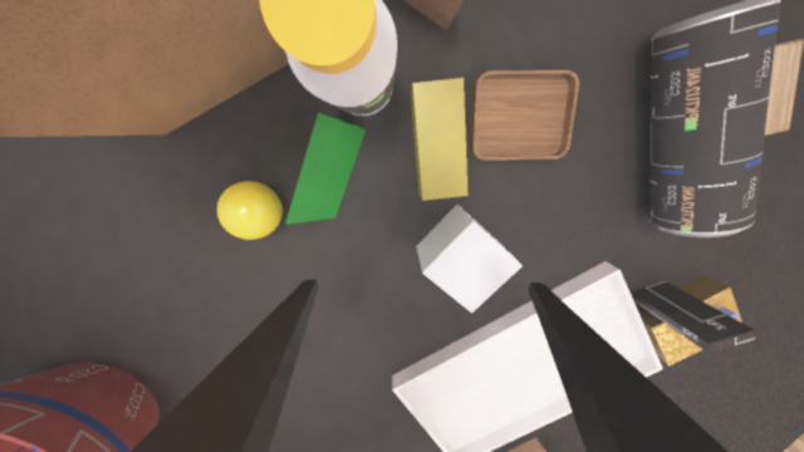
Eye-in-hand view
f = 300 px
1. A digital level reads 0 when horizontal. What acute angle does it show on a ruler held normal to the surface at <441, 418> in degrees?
90 deg
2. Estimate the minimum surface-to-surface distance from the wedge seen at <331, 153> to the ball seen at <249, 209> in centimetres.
1.2 centimeters
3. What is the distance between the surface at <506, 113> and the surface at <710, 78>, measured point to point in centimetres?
10.8 centimeters
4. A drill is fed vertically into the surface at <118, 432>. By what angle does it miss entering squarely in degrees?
67 deg
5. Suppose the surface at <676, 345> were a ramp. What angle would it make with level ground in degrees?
0 deg
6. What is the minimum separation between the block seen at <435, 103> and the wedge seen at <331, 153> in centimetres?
3.4 centimeters
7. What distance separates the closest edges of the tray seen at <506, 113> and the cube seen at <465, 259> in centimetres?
3.7 centimeters
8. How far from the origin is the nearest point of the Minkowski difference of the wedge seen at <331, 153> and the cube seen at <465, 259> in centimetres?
6.8 centimeters
